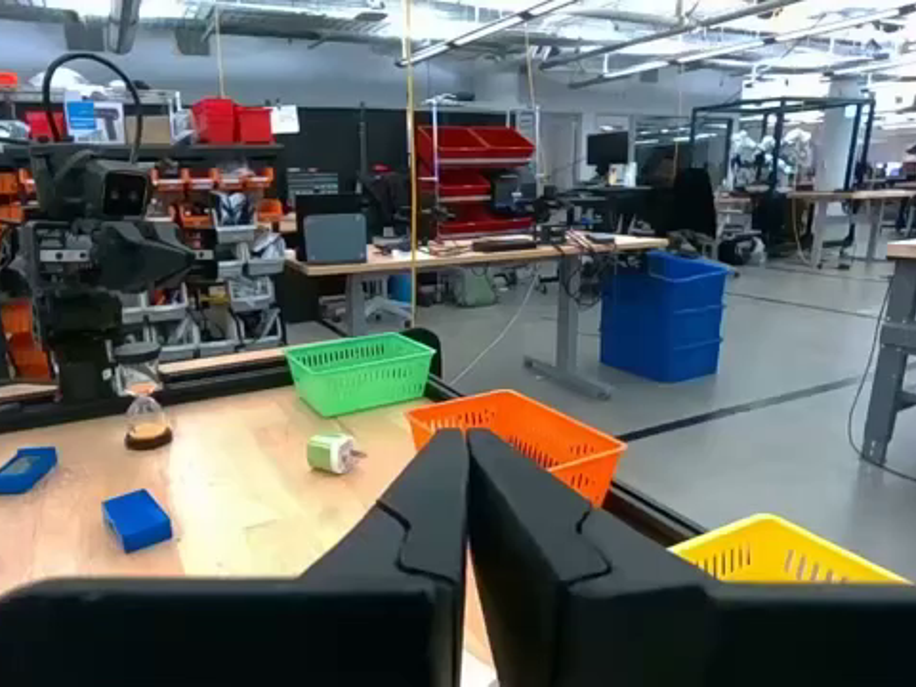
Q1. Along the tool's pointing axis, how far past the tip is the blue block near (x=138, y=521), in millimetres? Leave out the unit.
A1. 282

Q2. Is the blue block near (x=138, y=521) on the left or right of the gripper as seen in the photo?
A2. left

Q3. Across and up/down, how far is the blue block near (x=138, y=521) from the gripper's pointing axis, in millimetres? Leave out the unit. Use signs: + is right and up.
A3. -206, -218

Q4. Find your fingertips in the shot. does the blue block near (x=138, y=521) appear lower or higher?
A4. lower

